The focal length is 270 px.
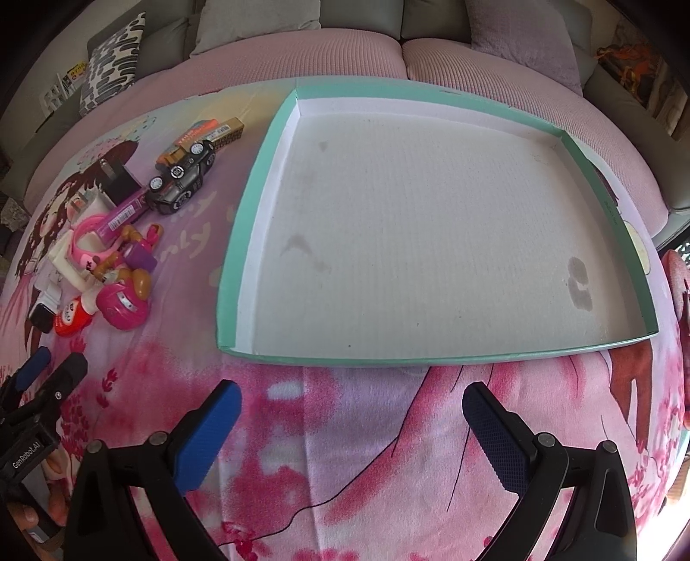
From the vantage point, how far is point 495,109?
177 millimetres

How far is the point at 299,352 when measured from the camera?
128mm

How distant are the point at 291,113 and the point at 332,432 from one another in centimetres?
23.9

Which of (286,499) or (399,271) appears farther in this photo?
(399,271)

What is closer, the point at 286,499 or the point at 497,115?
the point at 286,499

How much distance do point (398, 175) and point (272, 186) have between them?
86mm

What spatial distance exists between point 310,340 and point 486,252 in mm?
114

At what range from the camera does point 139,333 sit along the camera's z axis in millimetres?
134

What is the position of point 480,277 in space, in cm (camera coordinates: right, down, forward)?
(7.5, -1.6, 13.8)

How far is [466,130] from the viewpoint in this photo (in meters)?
0.190

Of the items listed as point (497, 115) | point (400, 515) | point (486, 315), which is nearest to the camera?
point (400, 515)

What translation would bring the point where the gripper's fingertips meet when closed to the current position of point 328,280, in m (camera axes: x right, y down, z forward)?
(-0.012, -0.049, 0.011)

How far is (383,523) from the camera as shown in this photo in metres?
0.097

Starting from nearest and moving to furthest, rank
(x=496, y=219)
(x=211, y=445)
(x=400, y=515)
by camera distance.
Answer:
(x=211, y=445), (x=400, y=515), (x=496, y=219)

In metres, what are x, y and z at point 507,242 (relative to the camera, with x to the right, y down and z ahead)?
(0.102, -0.040, 0.146)

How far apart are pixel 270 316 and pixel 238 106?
0.861 feet

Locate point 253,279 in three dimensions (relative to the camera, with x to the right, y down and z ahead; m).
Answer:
(-0.053, -0.014, 0.138)

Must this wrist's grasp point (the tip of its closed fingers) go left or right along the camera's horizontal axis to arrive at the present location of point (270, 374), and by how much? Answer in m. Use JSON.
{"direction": "left", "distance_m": 0.041}

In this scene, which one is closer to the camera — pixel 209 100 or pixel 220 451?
pixel 220 451

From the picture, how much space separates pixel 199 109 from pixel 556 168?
1.375 ft

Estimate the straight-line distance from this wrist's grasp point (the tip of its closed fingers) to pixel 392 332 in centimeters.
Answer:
3.0

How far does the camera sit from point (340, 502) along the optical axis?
102 millimetres

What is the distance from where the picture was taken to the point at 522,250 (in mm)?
144

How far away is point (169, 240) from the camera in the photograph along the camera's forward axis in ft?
0.527

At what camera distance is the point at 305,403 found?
12.1 centimetres

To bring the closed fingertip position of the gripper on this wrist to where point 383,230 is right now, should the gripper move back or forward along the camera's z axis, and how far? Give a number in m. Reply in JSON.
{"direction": "forward", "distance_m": 0.020}

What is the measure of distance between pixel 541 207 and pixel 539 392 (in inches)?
5.52
